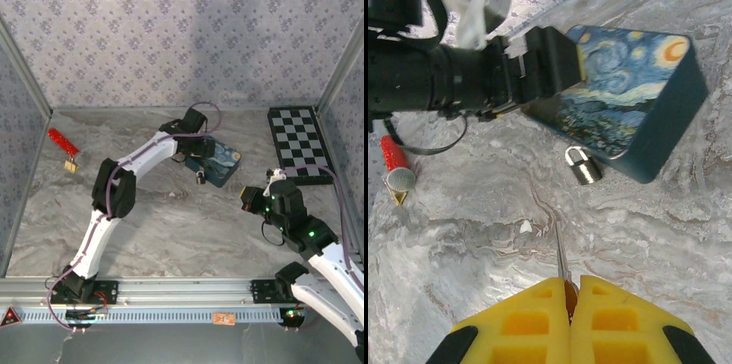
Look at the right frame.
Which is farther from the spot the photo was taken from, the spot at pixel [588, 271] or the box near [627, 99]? spot at pixel [588, 271]
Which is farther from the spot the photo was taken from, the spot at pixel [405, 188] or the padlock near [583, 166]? spot at pixel [405, 188]
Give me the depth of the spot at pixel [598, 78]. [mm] 301
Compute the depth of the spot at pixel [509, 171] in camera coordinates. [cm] 46.4
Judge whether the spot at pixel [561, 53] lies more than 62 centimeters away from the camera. Nope
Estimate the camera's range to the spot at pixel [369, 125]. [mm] 238
